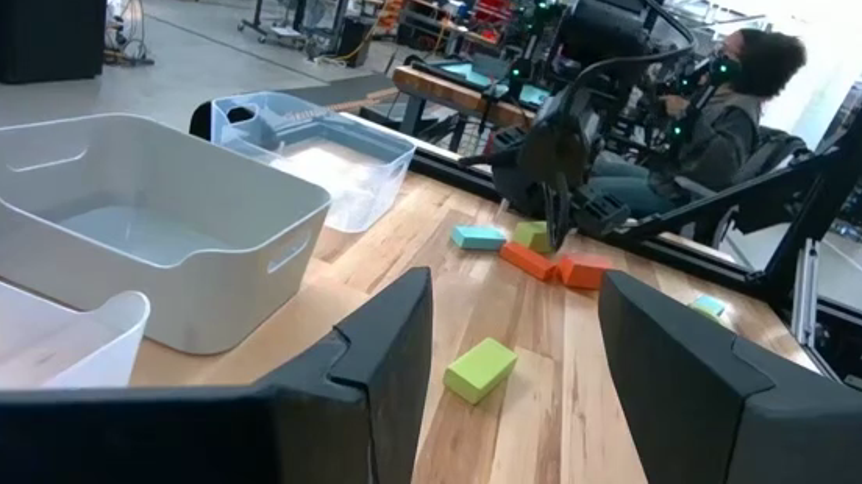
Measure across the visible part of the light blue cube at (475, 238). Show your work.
Physical size ≈ 6.4 cm
Edge pixels: (452, 238), (505, 238)
Size in the image = 505 - 452 = 53 px
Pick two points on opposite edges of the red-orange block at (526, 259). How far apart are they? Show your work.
Physical size ≈ 6.7 cm
Edge pixels: (502, 246), (553, 274)
Size in the image = √((553 - 502)² + (274 - 246)²) = 58 px
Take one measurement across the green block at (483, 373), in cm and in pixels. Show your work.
Physical size ≈ 3.1 cm
Edge pixels: (466, 353), (494, 385)
Size in the image = √((494 - 466)² + (385 - 353)²) = 43 px
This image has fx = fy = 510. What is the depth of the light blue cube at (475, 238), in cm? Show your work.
Distance = focal length · physical size / size in the image = 510 · 6.4 / 53 = 61.6 cm
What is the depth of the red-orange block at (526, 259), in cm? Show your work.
Distance = focal length · physical size / size in the image = 510 · 6.7 / 58 = 58.9 cm
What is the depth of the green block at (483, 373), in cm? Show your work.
Distance = focal length · physical size / size in the image = 510 · 3.1 / 43 = 36.8 cm
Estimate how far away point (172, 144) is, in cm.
40.0
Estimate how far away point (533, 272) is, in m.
0.566
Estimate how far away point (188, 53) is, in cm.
419.2
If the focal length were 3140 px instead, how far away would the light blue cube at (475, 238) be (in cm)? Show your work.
Distance = focal length · physical size / size in the image = 3140 · 6.4 / 53 = 379.2 cm
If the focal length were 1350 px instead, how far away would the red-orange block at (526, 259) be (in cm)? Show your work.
Distance = focal length · physical size / size in the image = 1350 · 6.7 / 58 = 155.9 cm
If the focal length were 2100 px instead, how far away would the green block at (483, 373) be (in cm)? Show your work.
Distance = focal length · physical size / size in the image = 2100 · 3.1 / 43 = 151.4 cm
